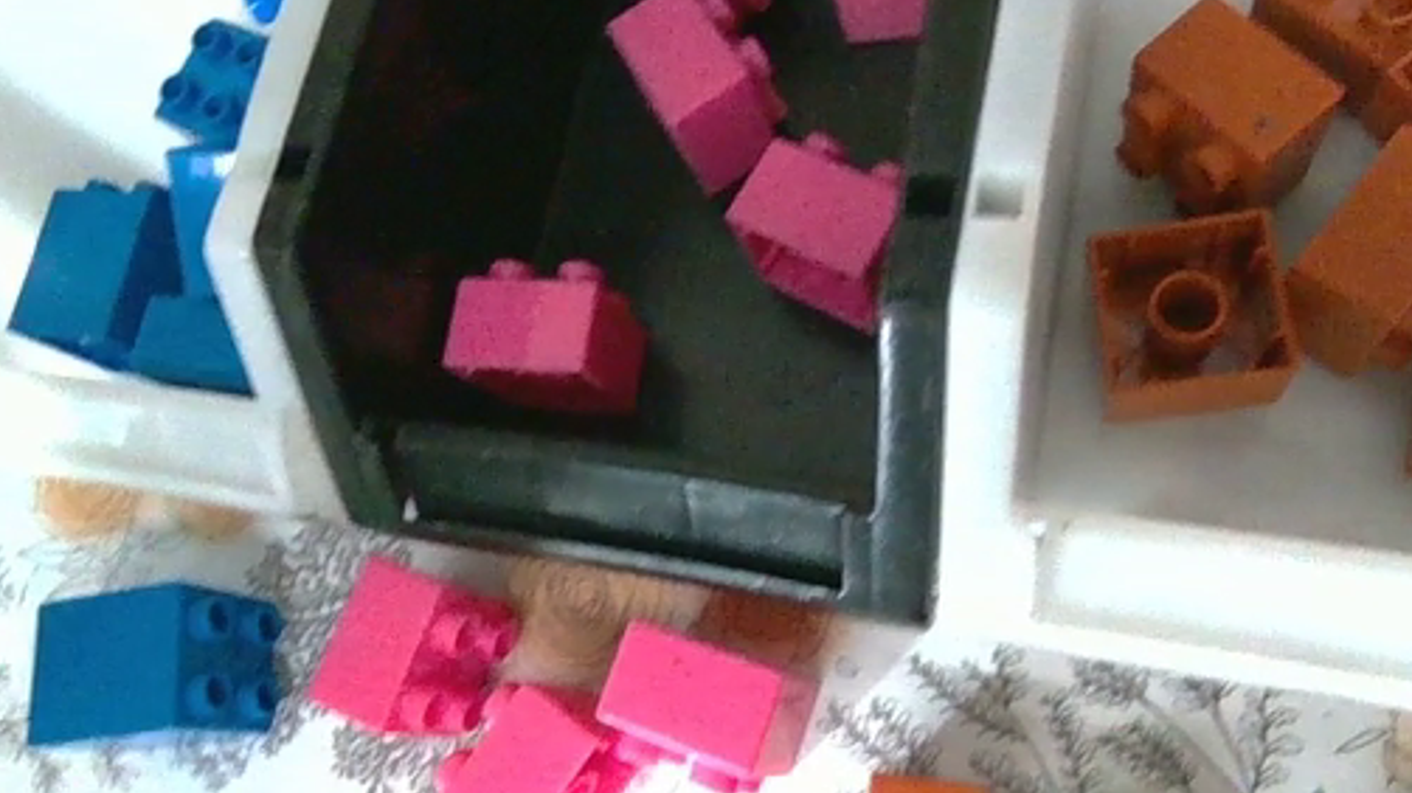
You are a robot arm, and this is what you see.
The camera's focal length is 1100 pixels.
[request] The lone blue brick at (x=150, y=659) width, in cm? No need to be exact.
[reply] The width across the lone blue brick at (x=150, y=659) works out to 3 centimeters.
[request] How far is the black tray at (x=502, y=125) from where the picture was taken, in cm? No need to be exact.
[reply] In camera coordinates, the black tray at (x=502, y=125) has a depth of 24 centimeters.
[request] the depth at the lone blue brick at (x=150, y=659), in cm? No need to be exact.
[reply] From the viewpoint of this photo, the lone blue brick at (x=150, y=659) is 23 centimeters away.
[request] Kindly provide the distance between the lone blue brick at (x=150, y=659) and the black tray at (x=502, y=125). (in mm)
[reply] The real-world distance between the lone blue brick at (x=150, y=659) and the black tray at (x=502, y=125) is approximately 138 millimeters.
